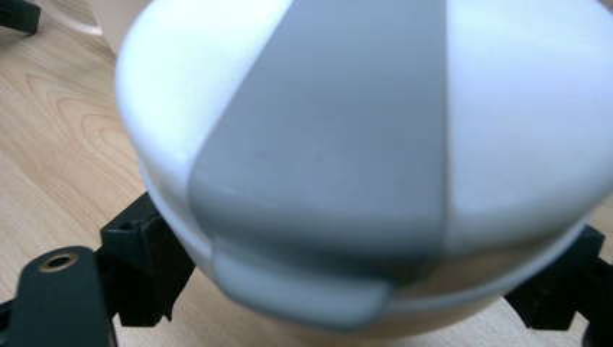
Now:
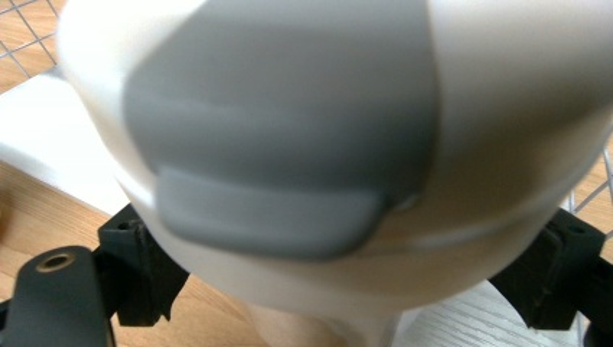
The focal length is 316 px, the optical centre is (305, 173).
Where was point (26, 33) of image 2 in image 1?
out of view
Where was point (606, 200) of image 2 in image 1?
out of view
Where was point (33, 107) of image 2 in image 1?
out of view
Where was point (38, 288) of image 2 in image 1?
on the gripper
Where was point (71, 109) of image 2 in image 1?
out of view
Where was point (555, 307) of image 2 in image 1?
on the gripper
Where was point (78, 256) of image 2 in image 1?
on the gripper
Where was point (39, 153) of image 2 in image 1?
out of view
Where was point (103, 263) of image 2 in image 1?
on the gripper
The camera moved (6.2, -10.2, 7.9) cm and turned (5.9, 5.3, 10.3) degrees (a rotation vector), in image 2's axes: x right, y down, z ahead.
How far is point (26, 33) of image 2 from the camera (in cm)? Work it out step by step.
In image 1: out of view, so can't triangulate
Depth ≈ 36.4 cm
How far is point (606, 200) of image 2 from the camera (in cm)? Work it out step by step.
In image 1: out of view, so can't triangulate
Depth ≈ 17.2 cm
